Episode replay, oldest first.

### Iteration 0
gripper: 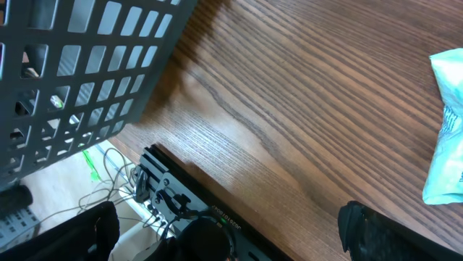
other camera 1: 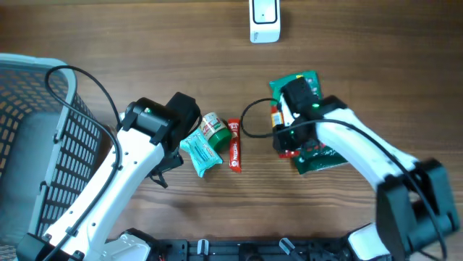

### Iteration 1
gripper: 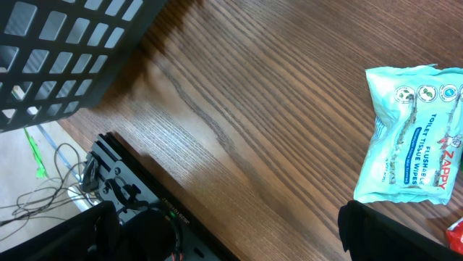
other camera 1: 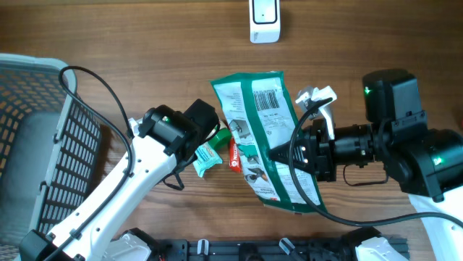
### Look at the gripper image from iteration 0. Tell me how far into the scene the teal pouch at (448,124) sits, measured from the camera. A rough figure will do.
Roughly 19 cm.

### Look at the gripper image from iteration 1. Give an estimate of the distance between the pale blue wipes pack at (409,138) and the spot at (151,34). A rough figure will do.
Roughly 29 cm.

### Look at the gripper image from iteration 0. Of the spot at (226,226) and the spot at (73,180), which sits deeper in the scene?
The spot at (73,180).

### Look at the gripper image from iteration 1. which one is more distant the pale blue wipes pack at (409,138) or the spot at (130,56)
The spot at (130,56).

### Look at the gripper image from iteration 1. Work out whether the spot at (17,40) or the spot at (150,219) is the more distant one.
The spot at (150,219).

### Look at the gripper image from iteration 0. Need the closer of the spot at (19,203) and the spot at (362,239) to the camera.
The spot at (362,239).

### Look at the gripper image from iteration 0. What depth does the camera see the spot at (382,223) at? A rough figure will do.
Roughly 7 cm.

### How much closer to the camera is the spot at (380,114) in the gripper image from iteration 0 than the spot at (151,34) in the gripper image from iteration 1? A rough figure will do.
8 cm.

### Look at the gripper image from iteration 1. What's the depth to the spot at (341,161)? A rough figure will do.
Roughly 24 cm.

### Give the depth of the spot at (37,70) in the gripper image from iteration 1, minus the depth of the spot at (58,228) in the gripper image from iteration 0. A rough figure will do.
13 cm.

